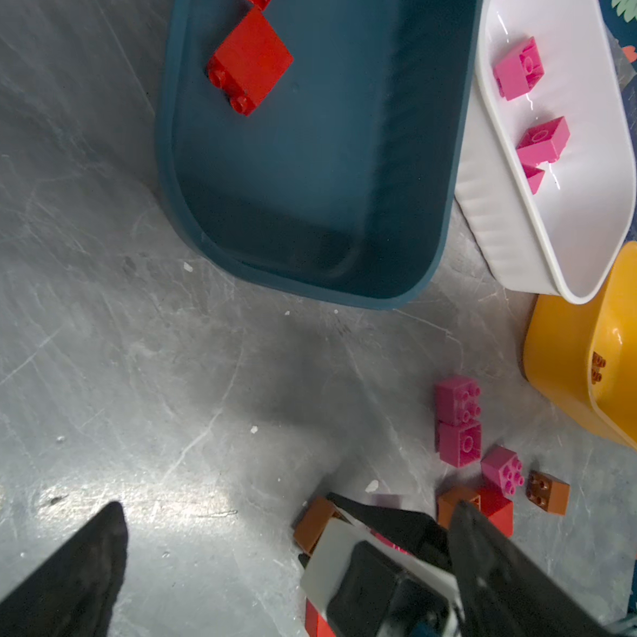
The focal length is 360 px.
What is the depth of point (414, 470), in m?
0.309
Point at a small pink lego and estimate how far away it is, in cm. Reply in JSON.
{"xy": [519, 67], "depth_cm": 30.7}
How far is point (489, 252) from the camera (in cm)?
32.1
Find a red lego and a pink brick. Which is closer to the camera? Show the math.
Red lego: pixel (249, 63), depth ≈ 19.7 cm
Pink brick: pixel (458, 439), depth ≈ 30.1 cm
Compare the depths: 19.7 < 30.1
Closer: red lego
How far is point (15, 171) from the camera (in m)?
0.164
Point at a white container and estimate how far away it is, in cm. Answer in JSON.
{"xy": [591, 176], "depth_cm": 35.7}
